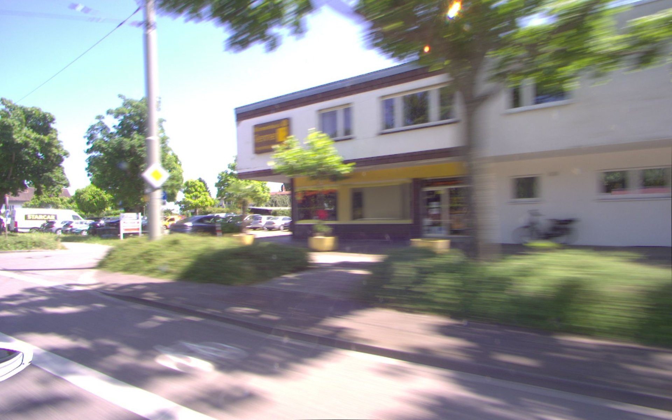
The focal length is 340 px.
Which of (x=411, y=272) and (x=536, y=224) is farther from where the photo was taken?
(x=536, y=224)

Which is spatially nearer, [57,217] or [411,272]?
[411,272]

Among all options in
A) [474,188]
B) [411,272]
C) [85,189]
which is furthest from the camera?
[85,189]

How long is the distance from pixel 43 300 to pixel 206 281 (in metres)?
3.04

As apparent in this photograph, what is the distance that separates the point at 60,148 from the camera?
20.1m

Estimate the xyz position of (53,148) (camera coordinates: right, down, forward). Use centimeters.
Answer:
(-1685, -391, 2046)

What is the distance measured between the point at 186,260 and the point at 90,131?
19827 mm

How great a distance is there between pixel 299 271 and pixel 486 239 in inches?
185

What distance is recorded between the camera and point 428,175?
15.0 metres

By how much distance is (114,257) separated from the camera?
1061 centimetres

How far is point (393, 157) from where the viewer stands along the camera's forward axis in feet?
44.8

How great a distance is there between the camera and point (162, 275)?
28.4ft

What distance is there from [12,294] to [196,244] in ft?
12.8

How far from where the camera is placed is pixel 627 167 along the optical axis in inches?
444

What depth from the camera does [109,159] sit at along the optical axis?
2611 cm

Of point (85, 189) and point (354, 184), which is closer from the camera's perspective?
point (354, 184)

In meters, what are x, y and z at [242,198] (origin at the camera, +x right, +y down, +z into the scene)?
(-4.33, -0.79, 15.78)

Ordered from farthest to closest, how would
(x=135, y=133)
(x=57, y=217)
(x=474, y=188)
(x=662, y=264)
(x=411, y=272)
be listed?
(x=57, y=217) > (x=135, y=133) > (x=662, y=264) > (x=474, y=188) > (x=411, y=272)

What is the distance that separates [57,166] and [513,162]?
24676 mm

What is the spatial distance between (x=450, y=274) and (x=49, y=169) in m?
25.5

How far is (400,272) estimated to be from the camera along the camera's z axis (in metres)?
5.60

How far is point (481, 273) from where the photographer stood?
5223 mm

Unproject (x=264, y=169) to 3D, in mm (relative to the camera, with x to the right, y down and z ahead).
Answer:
(-3686, -2294, 17574)
